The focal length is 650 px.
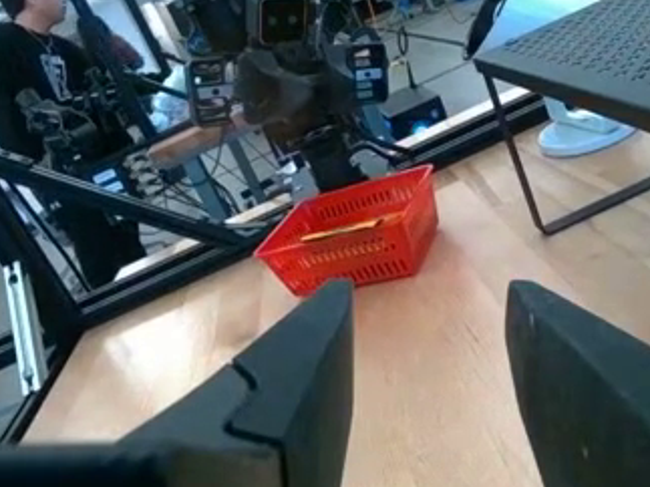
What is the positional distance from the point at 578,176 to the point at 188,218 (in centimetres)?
43.2

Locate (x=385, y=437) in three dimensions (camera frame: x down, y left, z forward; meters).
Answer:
(0.113, -0.036, 0.389)

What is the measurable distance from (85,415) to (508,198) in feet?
1.39

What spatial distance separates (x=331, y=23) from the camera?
24.20 inches

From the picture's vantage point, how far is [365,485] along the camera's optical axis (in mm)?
362

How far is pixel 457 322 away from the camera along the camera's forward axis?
457 mm

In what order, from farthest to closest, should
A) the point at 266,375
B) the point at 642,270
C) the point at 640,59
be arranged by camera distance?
the point at 642,270
the point at 640,59
the point at 266,375

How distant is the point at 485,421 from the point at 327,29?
405 mm

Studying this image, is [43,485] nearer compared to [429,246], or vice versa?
[43,485]

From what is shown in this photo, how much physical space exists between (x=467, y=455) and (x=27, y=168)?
588 mm

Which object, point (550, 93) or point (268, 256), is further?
point (268, 256)

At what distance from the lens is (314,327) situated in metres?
0.09

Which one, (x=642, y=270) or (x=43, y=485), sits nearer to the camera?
(x=43, y=485)

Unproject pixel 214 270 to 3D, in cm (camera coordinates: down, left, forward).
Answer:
(3.0, 12.7, 78.2)

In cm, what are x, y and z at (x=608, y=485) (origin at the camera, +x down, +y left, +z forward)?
(2.7, -3.2, 7.2)

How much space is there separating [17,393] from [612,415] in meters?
0.79

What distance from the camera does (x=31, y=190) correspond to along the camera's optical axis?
0.75m

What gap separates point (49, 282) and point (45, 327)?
2.04 inches

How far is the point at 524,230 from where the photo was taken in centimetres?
53.3

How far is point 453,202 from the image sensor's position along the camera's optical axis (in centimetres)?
65.0

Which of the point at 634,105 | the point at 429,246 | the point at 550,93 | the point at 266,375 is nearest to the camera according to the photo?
the point at 266,375

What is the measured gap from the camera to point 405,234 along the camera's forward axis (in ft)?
1.75

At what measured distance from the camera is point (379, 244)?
21.44 inches
